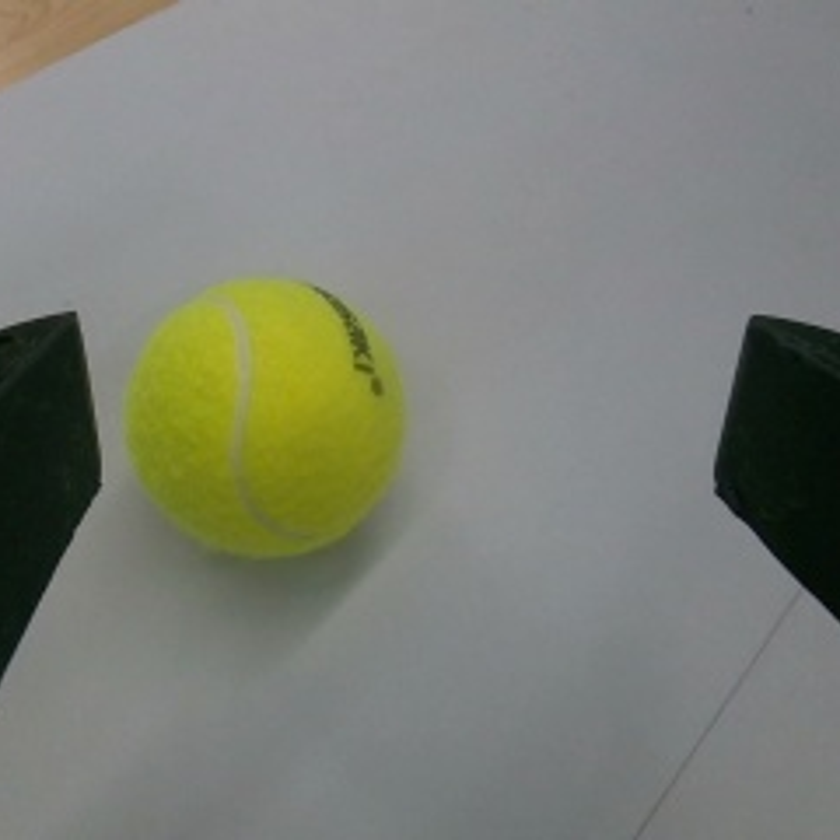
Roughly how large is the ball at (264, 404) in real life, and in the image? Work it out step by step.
Real span ≈ 6.3 cm
Opposite edges: (264, 281), (264, 558)
Span in pixels = 558 − 281 = 277 px
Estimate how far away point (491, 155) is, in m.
0.28
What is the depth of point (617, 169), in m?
0.28
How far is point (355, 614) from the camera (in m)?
0.20
